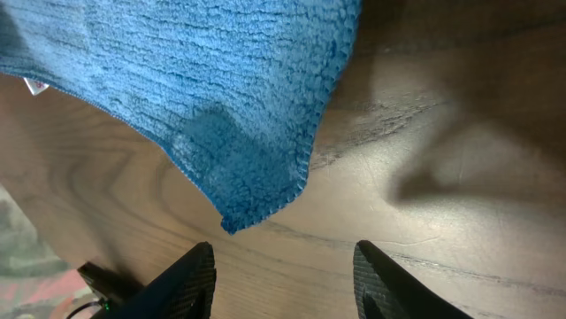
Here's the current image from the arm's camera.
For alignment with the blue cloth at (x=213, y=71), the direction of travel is left.
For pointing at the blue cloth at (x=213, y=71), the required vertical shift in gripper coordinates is up.
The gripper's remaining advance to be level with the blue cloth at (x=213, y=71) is 48 millimetres.
